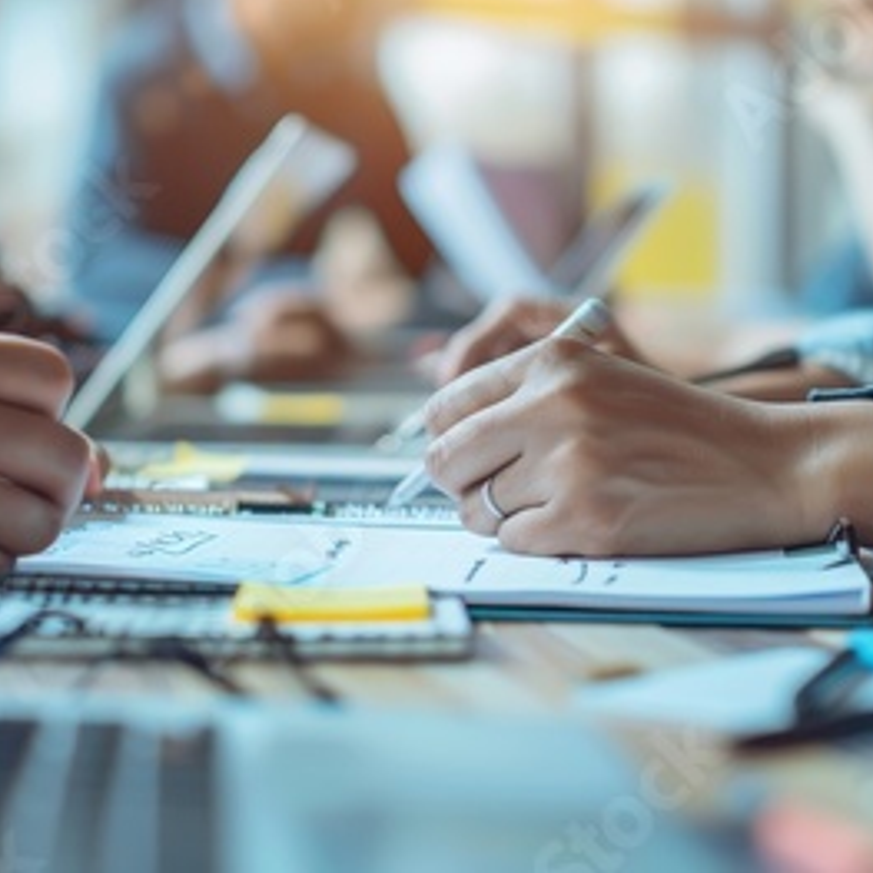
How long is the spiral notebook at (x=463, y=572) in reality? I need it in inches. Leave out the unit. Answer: 11.8
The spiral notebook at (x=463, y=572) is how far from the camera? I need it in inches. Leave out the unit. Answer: 35.5
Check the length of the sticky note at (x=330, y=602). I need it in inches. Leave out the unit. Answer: 2.6
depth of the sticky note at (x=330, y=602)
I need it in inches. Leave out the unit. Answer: 33.3
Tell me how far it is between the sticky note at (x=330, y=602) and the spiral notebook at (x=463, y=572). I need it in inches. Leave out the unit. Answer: 2.8
